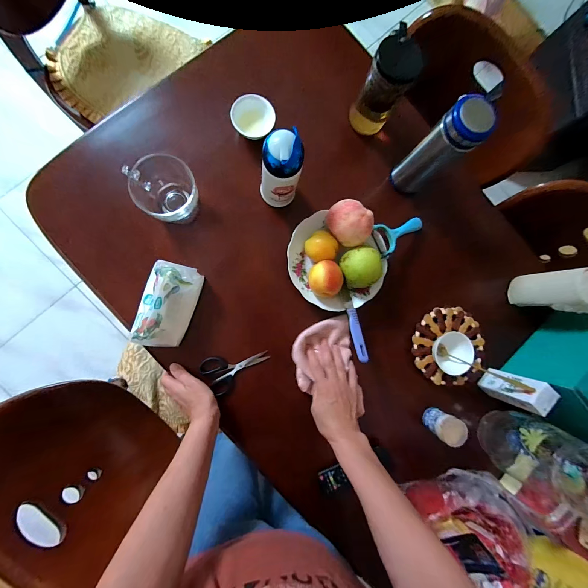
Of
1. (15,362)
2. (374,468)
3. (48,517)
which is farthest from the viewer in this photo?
(15,362)

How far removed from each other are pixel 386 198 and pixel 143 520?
2.351ft

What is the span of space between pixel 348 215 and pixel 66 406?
28.23 inches

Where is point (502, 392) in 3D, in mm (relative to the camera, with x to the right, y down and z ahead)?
(414, 195, 529)

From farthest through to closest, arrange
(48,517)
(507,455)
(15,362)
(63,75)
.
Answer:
(15,362) > (63,75) > (507,455) > (48,517)

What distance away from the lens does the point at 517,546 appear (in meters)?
0.471

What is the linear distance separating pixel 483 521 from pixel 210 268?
67.3cm

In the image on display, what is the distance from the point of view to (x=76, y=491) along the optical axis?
0.510 m

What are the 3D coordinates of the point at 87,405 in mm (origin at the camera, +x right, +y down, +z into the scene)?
(-484, 262, 623)

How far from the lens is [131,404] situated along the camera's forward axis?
71.0 cm

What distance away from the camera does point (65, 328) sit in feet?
4.024

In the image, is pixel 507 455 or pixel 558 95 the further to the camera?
pixel 558 95

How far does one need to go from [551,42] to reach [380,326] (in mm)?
1699

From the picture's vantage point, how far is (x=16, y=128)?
1.441m

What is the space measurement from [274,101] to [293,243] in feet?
1.133

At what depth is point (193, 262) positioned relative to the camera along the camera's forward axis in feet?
1.705

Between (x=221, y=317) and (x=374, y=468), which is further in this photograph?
(x=221, y=317)

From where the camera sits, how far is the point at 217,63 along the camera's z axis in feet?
1.769

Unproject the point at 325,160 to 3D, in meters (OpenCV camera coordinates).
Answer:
(0.081, -0.340, 0.681)

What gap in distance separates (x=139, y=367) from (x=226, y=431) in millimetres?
452

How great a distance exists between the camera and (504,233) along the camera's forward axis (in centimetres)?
63.8

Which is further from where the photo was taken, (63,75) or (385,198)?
(63,75)

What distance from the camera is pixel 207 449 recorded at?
42.8 centimetres
